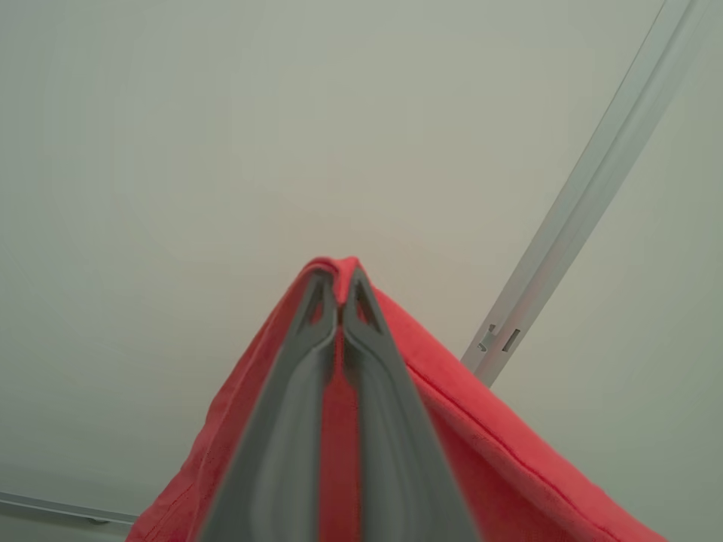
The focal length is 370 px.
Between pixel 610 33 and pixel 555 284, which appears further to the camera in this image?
pixel 555 284

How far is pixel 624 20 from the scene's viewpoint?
353 mm

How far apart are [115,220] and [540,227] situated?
0.447 meters

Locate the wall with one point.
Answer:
(71,189)

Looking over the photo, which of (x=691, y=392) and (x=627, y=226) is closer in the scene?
(x=627, y=226)

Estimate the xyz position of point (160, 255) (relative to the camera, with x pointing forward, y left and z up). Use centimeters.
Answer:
(35.3, 20.3, 1.6)

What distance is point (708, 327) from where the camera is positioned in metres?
0.538

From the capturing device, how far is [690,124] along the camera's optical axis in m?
0.416

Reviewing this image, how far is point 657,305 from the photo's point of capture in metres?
0.505

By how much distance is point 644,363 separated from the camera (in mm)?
539

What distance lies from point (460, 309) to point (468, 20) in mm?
296

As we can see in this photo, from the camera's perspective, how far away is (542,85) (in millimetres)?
363

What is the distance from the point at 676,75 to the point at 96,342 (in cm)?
67.6

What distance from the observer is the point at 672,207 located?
454 mm

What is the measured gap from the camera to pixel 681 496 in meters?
0.685

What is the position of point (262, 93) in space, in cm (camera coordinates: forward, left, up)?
(31.7, 8.9, 16.0)

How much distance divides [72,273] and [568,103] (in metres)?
0.528

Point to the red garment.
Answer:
(486, 437)

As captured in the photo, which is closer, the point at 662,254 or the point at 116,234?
the point at 116,234
